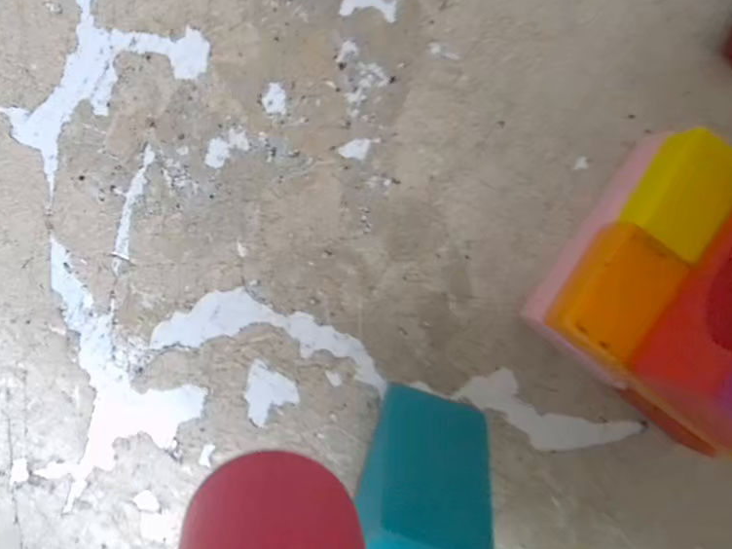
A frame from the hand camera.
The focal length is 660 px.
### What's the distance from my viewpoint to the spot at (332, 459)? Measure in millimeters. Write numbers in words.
One hundred ninety millimetres

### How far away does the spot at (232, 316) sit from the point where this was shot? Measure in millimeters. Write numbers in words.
One hundred eighty-four millimetres

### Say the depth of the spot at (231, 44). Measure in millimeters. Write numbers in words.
One hundred eighty-two millimetres

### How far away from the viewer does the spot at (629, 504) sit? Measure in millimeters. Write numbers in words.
Two hundred six millimetres

